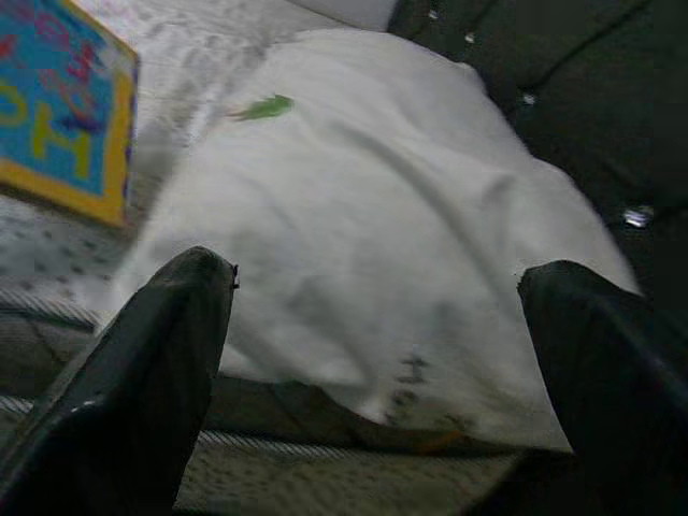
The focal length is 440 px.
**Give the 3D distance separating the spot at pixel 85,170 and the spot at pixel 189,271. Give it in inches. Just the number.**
12.4

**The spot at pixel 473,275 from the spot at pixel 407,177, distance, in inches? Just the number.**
2.7

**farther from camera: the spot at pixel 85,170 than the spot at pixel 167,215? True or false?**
True

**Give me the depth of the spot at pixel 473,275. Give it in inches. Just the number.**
9.7

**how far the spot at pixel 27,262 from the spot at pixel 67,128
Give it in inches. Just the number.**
4.2

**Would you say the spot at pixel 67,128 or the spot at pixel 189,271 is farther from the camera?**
spot at pixel 67,128

